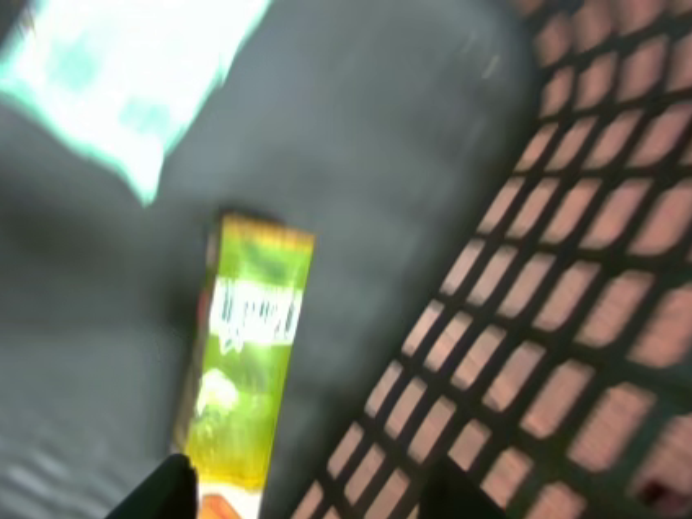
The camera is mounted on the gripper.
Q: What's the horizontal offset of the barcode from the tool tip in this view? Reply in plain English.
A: 0.7 inches left or so.
